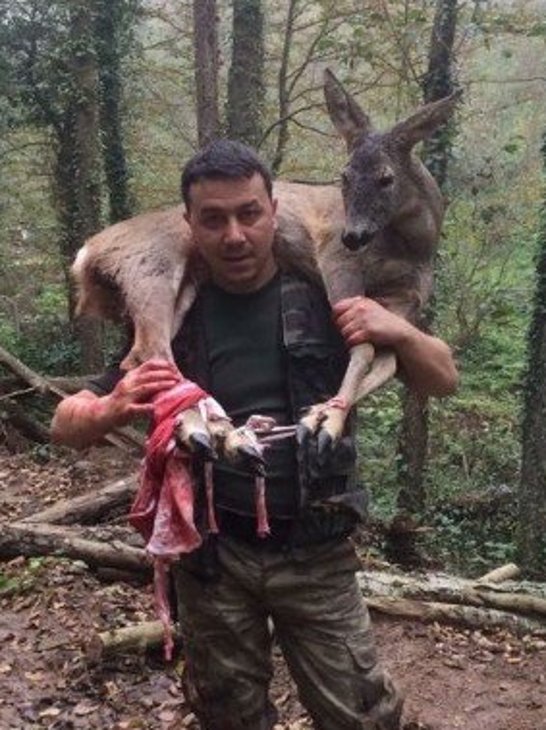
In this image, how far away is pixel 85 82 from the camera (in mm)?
14376

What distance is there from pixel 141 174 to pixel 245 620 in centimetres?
1711

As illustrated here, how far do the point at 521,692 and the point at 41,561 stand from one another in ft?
10.6

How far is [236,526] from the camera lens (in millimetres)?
2691

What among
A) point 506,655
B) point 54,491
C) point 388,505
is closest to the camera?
point 506,655

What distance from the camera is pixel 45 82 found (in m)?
17.7

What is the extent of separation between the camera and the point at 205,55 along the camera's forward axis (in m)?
9.11

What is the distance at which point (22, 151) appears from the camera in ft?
62.4

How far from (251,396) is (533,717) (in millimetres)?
2662

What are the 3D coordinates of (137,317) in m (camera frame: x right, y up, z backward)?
(-0.44, 0.15, -2.87)

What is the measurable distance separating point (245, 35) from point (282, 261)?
30.8ft

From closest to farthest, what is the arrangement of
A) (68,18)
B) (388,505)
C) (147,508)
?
(147,508) < (388,505) < (68,18)

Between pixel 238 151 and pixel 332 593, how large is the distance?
137 cm

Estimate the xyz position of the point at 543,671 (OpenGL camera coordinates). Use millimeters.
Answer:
(1512, -1714, -4871)

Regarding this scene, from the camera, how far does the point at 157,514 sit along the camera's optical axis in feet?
8.10

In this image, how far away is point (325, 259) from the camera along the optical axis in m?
2.98

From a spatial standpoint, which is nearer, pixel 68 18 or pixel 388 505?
pixel 388 505

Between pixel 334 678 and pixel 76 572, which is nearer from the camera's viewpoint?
pixel 334 678

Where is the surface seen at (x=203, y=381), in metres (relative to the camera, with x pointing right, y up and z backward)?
(-0.22, -0.05, -2.79)

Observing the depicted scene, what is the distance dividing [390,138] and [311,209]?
1.23 feet

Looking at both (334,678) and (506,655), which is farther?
(506,655)

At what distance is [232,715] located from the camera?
2.73 metres

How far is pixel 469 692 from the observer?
455cm
